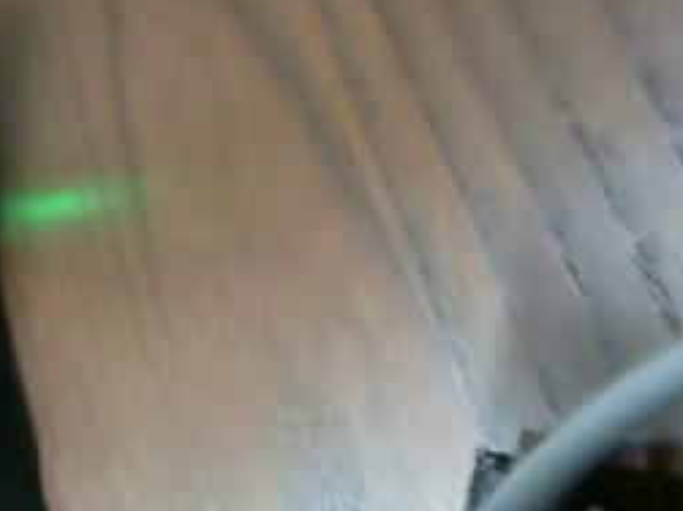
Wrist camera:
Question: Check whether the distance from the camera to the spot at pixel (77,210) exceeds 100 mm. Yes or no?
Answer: yes

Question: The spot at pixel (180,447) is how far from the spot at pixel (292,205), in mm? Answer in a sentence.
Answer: In the real scene, the spot at pixel (292,205) and the spot at pixel (180,447) are separated by 68 mm, point to point.

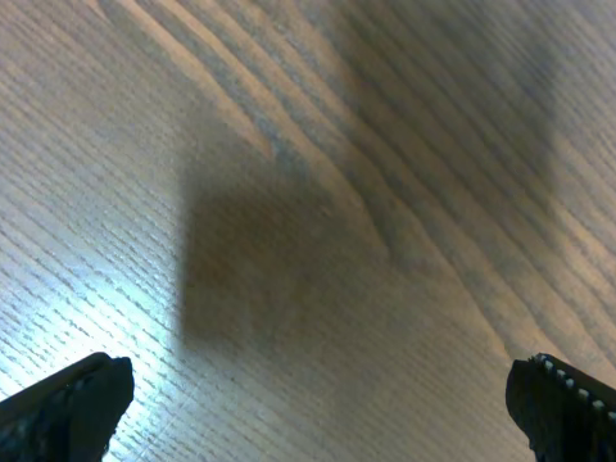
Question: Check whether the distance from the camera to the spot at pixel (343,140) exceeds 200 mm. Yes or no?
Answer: no

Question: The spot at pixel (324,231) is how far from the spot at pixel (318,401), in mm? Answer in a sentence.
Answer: In the real scene, the spot at pixel (318,401) and the spot at pixel (324,231) are separated by 67 mm, point to point.

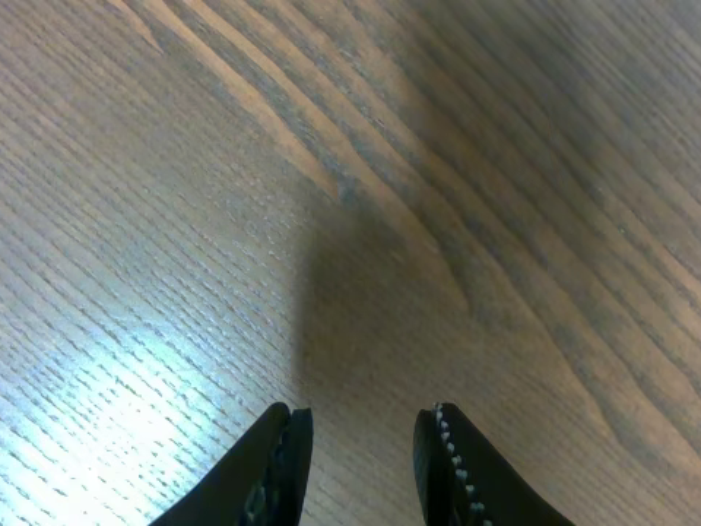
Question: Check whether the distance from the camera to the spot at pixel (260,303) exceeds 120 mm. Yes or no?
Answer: yes

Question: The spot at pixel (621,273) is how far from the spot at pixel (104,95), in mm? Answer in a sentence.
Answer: In the real scene, the spot at pixel (104,95) and the spot at pixel (621,273) are separated by 194 mm, point to point.

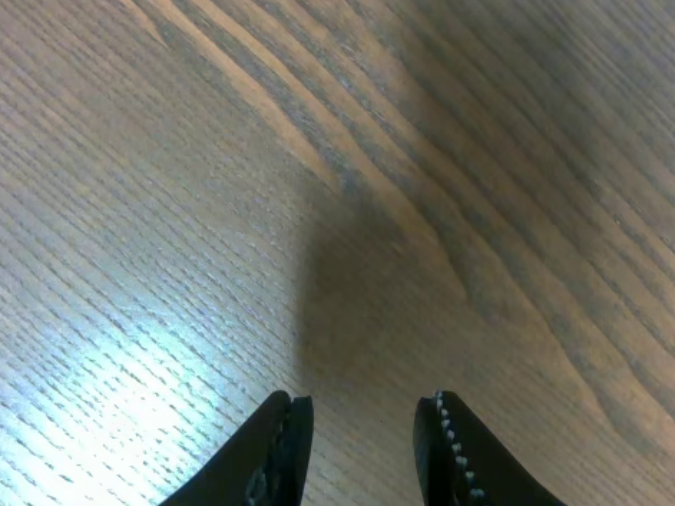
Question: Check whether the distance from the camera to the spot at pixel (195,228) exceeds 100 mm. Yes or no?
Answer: yes

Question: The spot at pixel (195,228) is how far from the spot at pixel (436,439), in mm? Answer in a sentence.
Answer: In the real scene, the spot at pixel (436,439) and the spot at pixel (195,228) are separated by 107 mm, point to point.

